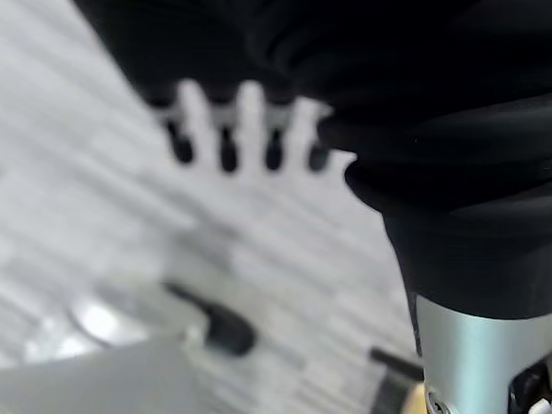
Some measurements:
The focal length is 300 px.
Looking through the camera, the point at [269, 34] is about three inches away.
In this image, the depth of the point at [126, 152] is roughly twenty-three inches.
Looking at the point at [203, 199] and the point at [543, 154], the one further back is the point at [203, 199].
